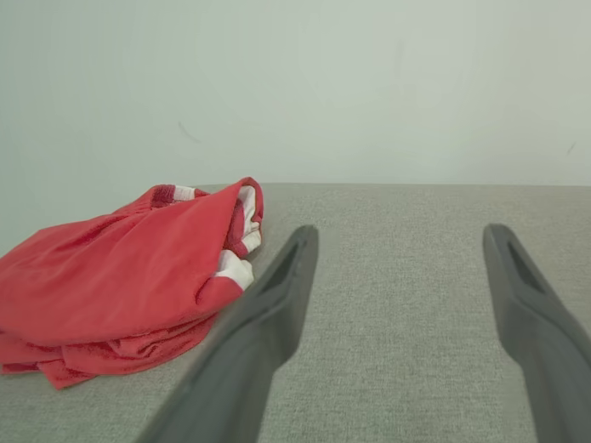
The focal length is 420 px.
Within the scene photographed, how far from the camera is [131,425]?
0.779 ft

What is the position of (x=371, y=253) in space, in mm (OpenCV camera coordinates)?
(61, 26, 327)

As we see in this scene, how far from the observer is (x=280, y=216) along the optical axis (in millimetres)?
411

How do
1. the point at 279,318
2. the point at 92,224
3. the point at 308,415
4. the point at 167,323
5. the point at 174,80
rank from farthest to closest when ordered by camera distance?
1. the point at 174,80
2. the point at 92,224
3. the point at 167,323
4. the point at 308,415
5. the point at 279,318

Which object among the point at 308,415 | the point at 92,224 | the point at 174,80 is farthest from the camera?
the point at 174,80

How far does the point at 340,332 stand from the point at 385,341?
30mm

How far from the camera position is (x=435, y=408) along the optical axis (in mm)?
204

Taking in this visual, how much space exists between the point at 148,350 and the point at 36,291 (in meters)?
0.090

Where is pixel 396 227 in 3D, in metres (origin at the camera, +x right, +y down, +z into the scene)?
(0.091, 0.005, 0.359)

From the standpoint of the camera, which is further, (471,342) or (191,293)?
(191,293)

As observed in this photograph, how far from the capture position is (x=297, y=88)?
1.957ft

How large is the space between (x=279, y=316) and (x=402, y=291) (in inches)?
8.51

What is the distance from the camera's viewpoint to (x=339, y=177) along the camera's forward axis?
638mm

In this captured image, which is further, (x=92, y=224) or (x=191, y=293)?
(x=92, y=224)

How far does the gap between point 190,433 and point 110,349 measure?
9.23 inches

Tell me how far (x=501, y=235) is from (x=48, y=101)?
0.744 m

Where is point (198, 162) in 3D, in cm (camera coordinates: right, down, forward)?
(-14.2, -9.0, 68.1)

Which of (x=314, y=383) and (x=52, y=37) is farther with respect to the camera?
(x=52, y=37)

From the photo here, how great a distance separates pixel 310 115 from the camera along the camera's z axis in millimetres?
607

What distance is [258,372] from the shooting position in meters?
0.076

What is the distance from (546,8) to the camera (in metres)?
0.473

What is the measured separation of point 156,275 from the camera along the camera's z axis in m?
0.287

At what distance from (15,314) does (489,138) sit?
554 millimetres
